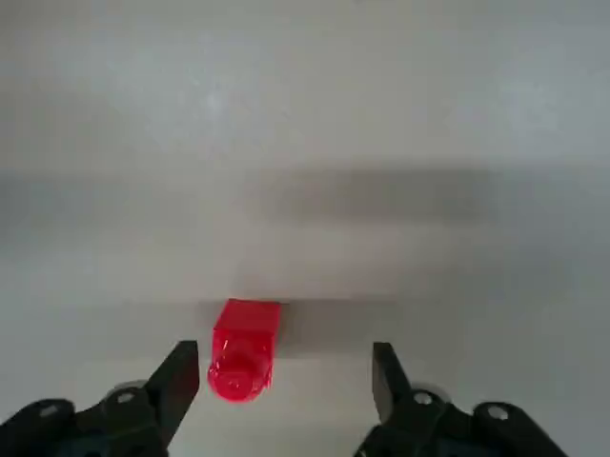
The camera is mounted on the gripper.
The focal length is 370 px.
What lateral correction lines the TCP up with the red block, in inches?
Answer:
left by 0.8 inches
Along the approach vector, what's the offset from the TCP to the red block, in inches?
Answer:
0.4 inches
